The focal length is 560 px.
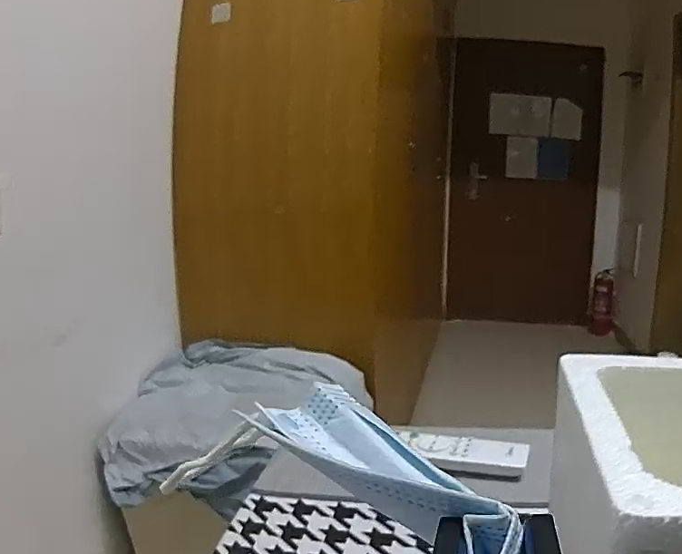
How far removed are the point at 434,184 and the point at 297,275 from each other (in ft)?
5.909

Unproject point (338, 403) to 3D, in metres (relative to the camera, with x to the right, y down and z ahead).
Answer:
(-0.001, 0.034, 0.152)

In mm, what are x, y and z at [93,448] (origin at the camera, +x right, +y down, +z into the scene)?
(-601, 358, 1183)

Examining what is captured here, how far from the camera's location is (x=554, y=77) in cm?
356.4

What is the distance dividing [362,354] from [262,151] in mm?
616

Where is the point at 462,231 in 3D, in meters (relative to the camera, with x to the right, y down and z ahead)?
(0.843, -0.328, 3.899)

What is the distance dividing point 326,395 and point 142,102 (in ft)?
4.663

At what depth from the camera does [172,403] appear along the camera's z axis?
1300mm

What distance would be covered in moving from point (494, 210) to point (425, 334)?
1401 mm

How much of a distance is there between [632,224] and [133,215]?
2983 millimetres

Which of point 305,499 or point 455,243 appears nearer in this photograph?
point 305,499

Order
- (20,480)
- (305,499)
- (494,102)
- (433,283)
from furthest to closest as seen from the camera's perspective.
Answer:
(494,102) → (433,283) → (20,480) → (305,499)

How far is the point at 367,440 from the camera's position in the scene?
138 millimetres

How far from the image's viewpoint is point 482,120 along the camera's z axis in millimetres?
3746

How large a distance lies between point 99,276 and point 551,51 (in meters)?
3.419

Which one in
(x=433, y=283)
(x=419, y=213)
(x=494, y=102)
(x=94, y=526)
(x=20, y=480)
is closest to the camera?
(x=20, y=480)

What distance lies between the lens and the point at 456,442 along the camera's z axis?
512mm

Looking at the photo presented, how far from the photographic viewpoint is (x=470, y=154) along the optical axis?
380.3cm

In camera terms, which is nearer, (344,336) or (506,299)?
(344,336)

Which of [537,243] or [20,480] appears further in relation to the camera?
[537,243]

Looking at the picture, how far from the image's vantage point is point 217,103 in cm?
149.7

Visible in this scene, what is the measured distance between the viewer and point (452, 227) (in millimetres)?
3906

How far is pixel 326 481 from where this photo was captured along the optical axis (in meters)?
0.487
